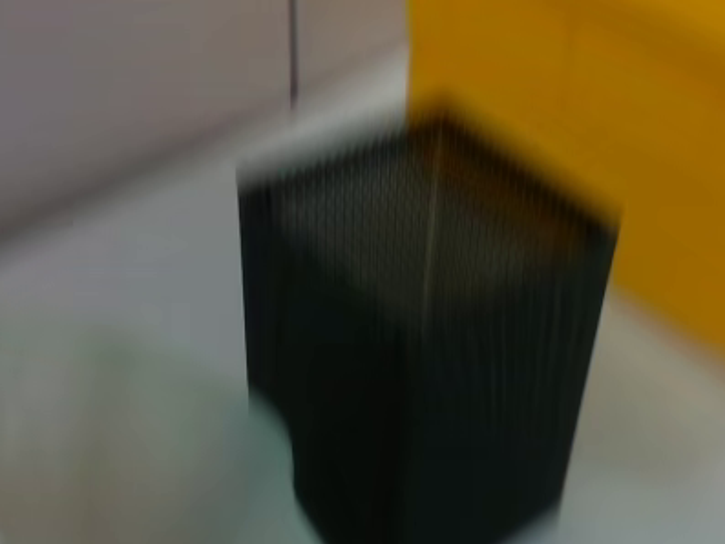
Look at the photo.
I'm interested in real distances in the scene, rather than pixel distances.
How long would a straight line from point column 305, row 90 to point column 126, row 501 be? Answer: 10.2 in
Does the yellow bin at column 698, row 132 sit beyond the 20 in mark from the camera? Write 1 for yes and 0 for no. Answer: 0
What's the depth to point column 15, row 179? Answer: 17.0 in
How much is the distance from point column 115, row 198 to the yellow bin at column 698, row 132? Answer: 9.4 in
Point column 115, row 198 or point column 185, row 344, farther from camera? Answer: point column 115, row 198
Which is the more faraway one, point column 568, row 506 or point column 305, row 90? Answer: point column 305, row 90
